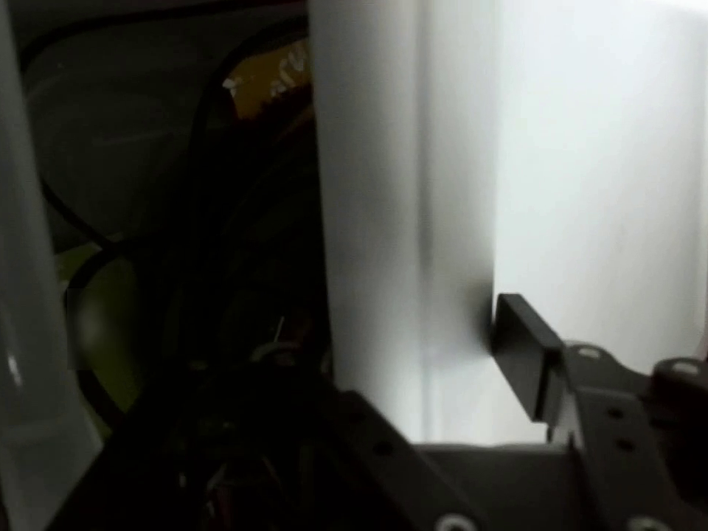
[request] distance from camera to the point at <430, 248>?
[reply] 137 mm
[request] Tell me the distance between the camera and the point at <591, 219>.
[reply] 258 mm
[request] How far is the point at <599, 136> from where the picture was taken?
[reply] 253 mm
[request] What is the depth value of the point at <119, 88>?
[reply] 231 mm
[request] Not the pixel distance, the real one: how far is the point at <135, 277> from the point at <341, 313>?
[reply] 150 mm
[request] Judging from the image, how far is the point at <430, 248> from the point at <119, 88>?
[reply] 170 mm
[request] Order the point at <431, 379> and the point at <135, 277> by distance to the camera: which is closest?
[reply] The point at <431, 379>
